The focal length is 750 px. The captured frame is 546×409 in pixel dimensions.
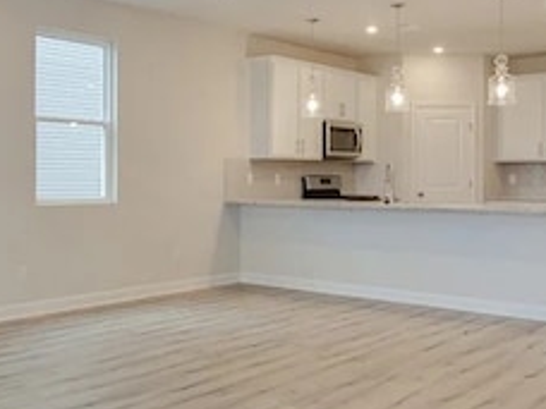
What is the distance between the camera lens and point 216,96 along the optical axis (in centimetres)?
763

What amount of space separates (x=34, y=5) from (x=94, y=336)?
273cm

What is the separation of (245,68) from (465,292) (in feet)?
10.7

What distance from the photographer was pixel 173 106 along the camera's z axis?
7.15 metres

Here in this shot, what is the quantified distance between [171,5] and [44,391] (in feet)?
13.1

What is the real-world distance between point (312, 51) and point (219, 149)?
2.04 meters

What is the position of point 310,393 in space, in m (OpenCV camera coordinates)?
(0.18, 0.99, 4.00)

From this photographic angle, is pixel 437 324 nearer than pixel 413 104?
Yes

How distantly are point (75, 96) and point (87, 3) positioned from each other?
2.67ft

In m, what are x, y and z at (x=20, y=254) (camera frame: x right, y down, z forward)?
(-2.05, 0.40, 5.85)

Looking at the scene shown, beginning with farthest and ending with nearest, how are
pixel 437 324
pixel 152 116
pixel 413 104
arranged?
pixel 413 104 > pixel 152 116 > pixel 437 324

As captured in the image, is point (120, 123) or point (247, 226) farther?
point (247, 226)

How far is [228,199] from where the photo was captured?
785 centimetres

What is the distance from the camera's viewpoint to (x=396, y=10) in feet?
23.0

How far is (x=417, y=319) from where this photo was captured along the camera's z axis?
19.9 feet

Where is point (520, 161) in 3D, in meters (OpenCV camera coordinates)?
(3.01, -0.54, 9.58)

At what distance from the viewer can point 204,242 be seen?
7604 mm

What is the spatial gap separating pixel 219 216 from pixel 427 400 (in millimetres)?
4175

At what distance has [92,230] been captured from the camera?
6.43m

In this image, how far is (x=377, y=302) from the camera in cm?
680

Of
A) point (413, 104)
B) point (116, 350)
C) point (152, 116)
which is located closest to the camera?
point (116, 350)

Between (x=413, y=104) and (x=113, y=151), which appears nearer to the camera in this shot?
(x=113, y=151)

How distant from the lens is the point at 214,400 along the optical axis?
382 centimetres
